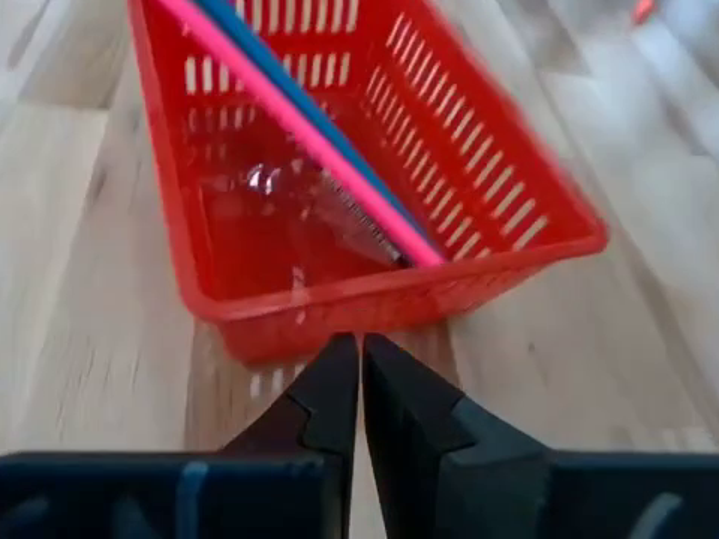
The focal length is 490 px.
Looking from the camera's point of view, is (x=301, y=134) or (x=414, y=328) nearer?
(x=301, y=134)

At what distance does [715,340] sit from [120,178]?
24.3cm

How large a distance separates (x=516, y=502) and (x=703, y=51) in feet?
1.378

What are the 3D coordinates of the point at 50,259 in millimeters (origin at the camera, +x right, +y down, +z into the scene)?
(-104, -3, 155)

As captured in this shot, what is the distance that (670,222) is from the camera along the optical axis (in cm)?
23.8

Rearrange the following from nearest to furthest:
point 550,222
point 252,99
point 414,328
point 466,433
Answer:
point 466,433
point 550,222
point 414,328
point 252,99

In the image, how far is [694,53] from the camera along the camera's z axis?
1.147 ft

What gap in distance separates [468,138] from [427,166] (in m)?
0.025

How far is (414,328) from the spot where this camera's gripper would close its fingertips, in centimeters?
6.5

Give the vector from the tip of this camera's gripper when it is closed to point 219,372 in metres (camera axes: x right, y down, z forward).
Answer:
(-0.045, 0.012, 0.038)

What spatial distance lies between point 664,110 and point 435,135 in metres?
0.187

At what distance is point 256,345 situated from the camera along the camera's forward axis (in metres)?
0.136

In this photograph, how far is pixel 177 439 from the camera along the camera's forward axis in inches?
5.26

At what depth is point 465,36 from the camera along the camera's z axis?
0.297m

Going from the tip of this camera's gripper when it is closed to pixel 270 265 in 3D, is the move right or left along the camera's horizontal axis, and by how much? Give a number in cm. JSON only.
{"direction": "left", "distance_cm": 3.4}

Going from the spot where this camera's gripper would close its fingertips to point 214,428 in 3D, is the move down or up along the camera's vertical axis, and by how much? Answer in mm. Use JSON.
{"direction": "down", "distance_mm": 26}

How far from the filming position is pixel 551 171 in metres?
0.148

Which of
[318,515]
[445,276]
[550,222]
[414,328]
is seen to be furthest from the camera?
[414,328]

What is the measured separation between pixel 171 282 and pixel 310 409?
0.110 metres

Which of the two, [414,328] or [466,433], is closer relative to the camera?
[466,433]

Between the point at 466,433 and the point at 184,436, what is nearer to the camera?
the point at 466,433

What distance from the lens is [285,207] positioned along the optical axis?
0.623ft

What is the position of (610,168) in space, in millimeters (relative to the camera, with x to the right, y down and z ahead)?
(125, -51, 252)

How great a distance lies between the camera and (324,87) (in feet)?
0.748

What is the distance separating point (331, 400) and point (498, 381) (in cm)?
11.2

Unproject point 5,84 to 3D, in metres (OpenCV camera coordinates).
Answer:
(-0.150, -0.079, 0.194)

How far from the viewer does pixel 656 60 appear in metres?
0.331
